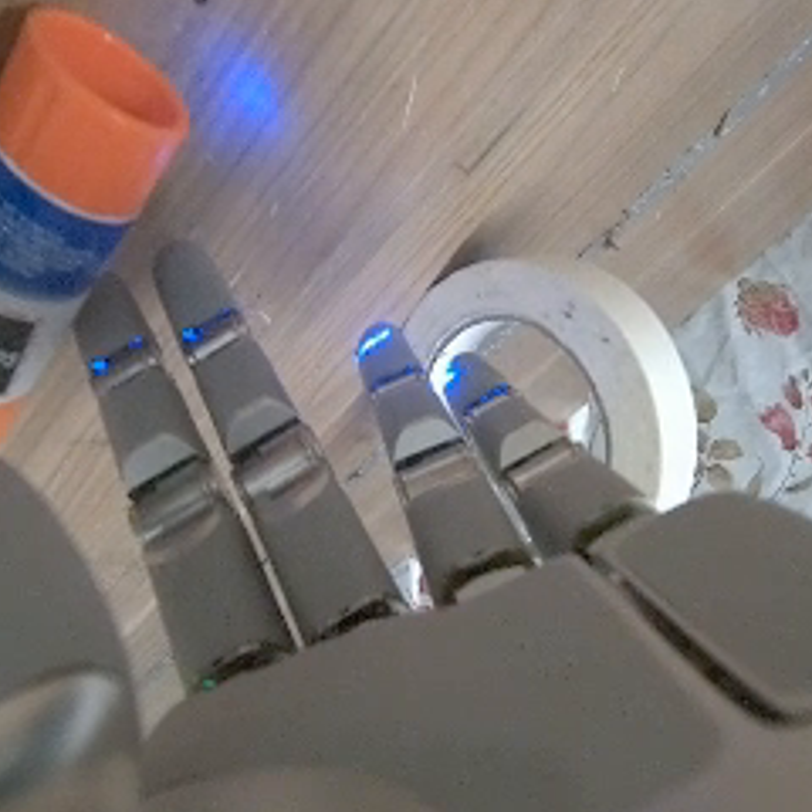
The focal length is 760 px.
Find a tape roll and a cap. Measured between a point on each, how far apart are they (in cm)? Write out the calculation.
Tape roll: pixel (556, 296), depth ~ 23.7 cm
Cap: pixel (82, 116), depth ~ 11.1 cm
Offset in the image plane ~ 10.4 cm
Depth offset = 23.7 - 11.1 = 12.6 cm
Distance = sqrt(offset in the image plane**2 + depth offset**2) = sqrt(10.4**2 + 12.6**2) = 16.3 cm
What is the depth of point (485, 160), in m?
0.230
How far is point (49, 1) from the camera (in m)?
0.119
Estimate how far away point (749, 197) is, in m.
0.410
